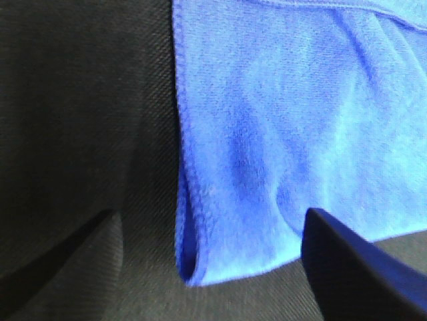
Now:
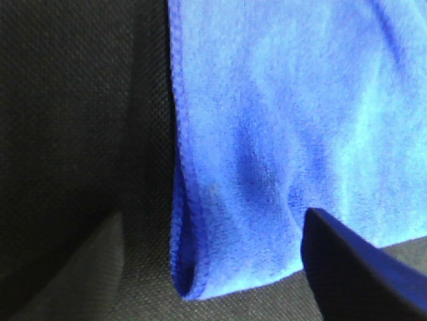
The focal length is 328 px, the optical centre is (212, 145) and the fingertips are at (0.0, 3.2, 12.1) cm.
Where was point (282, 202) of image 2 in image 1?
[271, 201]
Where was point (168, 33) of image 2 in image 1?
[174, 60]
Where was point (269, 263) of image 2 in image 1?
[261, 254]
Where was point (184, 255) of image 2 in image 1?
[187, 248]
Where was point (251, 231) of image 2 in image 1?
[245, 225]
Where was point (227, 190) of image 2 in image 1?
[223, 190]
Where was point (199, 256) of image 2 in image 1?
[200, 246]
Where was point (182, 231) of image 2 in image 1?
[185, 226]
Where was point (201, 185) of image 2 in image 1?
[201, 186]
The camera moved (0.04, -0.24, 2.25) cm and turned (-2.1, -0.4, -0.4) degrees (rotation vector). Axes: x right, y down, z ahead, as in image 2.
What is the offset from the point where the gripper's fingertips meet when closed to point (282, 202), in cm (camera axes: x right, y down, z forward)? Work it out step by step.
Match in image 1: (271, 201)
Lens distortion: small
Without the rotation = (271, 201) rotated by (2.1, 0.4, 0.4) degrees = (273, 189)
Parallax in y = 189 - 202 = -13 px
Pixels from centre = 189 - 145 = 44 px
Depth = (focal length * move down - pixels from centre * move ahead) / parallax = (328 * (-0.24) - 44 * 2.25) / (-13) = (-78.72 - 99) / (-13) = -177.72 / (-13) = 13.7 cm
Right of the camera = (x - centre x) * depth / focal length = (282 - 212) * 13.7 / 328 = 2.9 cm
Down from the camera = (y - centre y) * depth / focal length = (202 - 145) * 13.7 / 328 = 2.4 cm
Offset = (right, down, depth) - fingertips = (2.9, 2.4, 13.7) - (0.0, 3.2, 12.1) = (2.9, -0.8, 1.6) cm
Between the fingers? no
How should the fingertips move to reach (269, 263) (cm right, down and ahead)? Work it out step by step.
Match in image 1: (261, 254)
Lens distortion: small
Without the rotation = (261, 254) rotated by (2.1, 0.4, 0.4) degrees = (262, 241)
Parallax in y = 241 - 263 = -22 px
Pixels from centre = 241 - 145 = 96 px
Depth = (focal length * move down - pixels from centre * move ahead) / parallax = (328 * (-0.24) - 96 * 2.25) / (-22) = (-78.72 - 216) / (-22) = -294.72 / (-22) = 13.4 cm
Right of the camera = (x - centre x) * depth / focal length = (269 - 212) * 13.4 / 328 = 2.3 cm
Down from the camera = (y - centre y) * depth / focal length = (263 - 145) * 13.4 / 328 = 4.8 cm
Offset = (right, down, depth) - fingertips = (2.3, 4.8, 13.4) - (0.0, 3.2, 12.1) = (2.3, 1.6, 1.3) cm
Between the fingers? no
